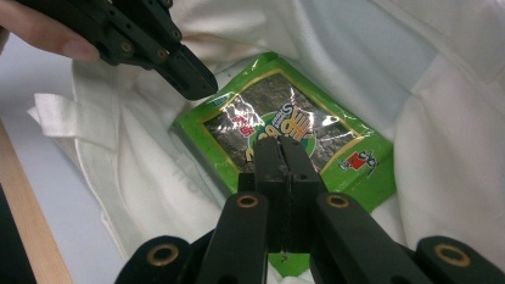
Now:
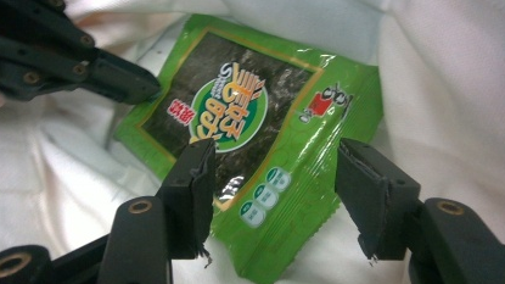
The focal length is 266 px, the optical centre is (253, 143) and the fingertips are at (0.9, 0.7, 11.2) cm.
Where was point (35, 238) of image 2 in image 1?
[108, 184]
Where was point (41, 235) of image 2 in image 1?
[112, 186]
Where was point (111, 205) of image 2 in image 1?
[171, 178]
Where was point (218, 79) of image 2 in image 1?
[279, 113]
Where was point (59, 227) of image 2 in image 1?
[122, 183]
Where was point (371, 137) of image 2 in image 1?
[386, 197]
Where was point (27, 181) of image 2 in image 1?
[109, 140]
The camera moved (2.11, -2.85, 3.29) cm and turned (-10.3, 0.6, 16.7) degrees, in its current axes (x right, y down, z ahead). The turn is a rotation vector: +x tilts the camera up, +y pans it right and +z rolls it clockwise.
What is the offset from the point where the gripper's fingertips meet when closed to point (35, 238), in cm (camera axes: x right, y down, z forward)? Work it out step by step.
Match in image 1: (108, 184)
Lens distortion: small
Corrected for the turn = (108, 184) rotated by (10.3, -0.6, -16.7) degrees = (119, 176)
Parallax in x = 119 − 35 = 84 px
Pixels from centre = 119 − 253 = -134 px
Depth = (focal length × move right − pixels from centre × move ahead) / parallax = (266 × 2.11 − (-134) × 3.29) / 84 = (561.26 − (-440.86)) / 84 = 1002.12 / 84 = 11.9 cm
Right of the camera ≈ -9.9 cm
Down from the camera ≈ 4.3 cm
Offset = (right, down, depth) − fingertips = (-9.9, 4.3, 11.9) − (0.9, 0.7, 11.2) = (-10.8, 3.6, 0.7) cm
Between the fingers? no
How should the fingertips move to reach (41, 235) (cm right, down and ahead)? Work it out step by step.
Match in image 1: (112, 186)
Lens distortion: small
Corrected for the turn = (112, 186) rotated by (10.3, -0.6, -16.7) degrees = (123, 177)
Parallax in x = 123 − 41 = 82 px
Pixels from centre = 123 − 253 = -130 px
Depth = (focal length × move right − pixels from centre × move ahead) / parallax = (266 × 2.11 − (-130) × 3.29) / 82 = (561.26 − (-427.7)) / 82 = 988.96 / 82 = 12.1 cm
Right of the camera ≈ -9.8 cm
Down from the camera ≈ 4.3 cm
Offset = (right, down, depth) − fingertips = (-9.8, 4.3, 12.1) − (0.9, 0.7, 11.2) = (-10.7, 3.6, 0.9) cm
Between the fingers? no
